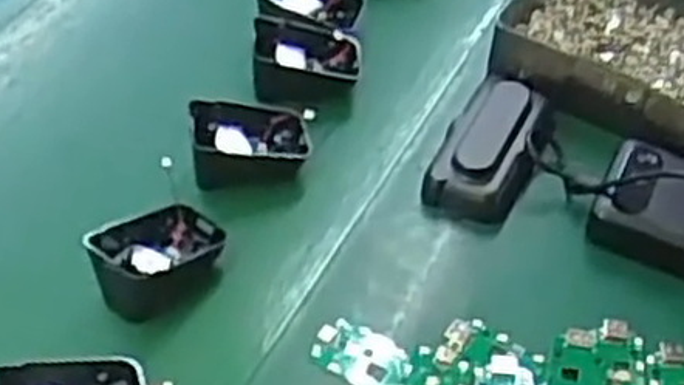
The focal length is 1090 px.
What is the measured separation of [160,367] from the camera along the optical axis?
0.552m

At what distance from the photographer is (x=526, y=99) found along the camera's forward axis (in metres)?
0.661

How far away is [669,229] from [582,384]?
0.353 ft

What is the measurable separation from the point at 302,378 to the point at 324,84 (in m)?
0.215

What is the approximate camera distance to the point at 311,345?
558 mm

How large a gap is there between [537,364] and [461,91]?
0.677ft

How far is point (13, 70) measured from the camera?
72.5 centimetres

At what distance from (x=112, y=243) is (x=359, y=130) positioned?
17.6cm

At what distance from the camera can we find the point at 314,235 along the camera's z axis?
623 millimetres

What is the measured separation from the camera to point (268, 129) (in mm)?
652

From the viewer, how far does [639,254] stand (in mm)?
610

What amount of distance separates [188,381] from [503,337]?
0.533 ft

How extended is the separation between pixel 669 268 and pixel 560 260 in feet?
0.201

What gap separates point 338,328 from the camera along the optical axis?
0.567m

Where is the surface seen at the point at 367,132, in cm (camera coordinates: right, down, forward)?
(1.6, -3.7, 67.9)

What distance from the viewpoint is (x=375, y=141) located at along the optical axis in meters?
0.672

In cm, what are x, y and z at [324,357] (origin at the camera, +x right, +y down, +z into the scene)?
(-0.9, 8.4, 55.4)

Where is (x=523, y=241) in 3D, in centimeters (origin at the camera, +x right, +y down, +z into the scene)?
(10.5, 2.9, 62.5)
